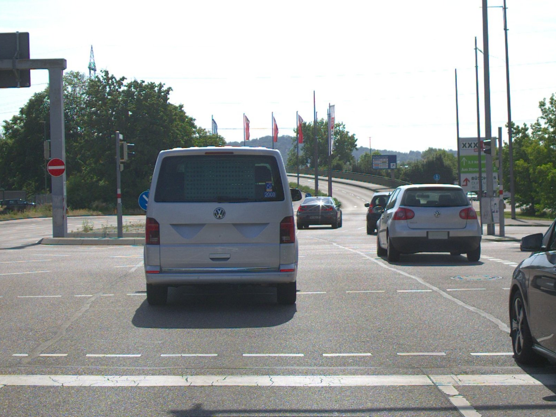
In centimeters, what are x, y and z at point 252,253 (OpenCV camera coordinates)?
(-29, 50, 1350)

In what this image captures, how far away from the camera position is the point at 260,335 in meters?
12.0

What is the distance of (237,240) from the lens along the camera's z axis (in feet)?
44.4

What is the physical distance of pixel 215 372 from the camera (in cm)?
966

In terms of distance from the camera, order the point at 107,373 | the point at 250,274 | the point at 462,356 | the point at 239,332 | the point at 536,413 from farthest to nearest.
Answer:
the point at 250,274
the point at 239,332
the point at 462,356
the point at 107,373
the point at 536,413

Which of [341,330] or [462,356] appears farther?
[341,330]

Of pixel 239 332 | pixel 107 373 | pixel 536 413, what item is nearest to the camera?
pixel 536 413

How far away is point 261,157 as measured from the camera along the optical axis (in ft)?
44.7

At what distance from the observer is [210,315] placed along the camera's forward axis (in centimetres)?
1373

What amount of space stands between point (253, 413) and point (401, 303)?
23.6 feet

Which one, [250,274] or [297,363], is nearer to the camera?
[297,363]

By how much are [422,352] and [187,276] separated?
146 inches

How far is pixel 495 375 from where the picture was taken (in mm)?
9515

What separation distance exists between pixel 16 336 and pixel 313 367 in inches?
133

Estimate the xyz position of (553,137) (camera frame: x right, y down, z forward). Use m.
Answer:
(17.16, -4.37, 74.21)

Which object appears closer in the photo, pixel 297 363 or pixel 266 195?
pixel 297 363

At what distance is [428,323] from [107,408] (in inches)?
216

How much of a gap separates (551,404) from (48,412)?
3447 millimetres

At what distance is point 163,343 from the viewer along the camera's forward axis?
37.1 ft

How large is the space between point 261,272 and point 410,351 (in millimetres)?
3084

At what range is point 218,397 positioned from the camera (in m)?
8.52

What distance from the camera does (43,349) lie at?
35.9 feet

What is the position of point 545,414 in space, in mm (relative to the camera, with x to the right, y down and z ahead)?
(1790, 1366, 7975)
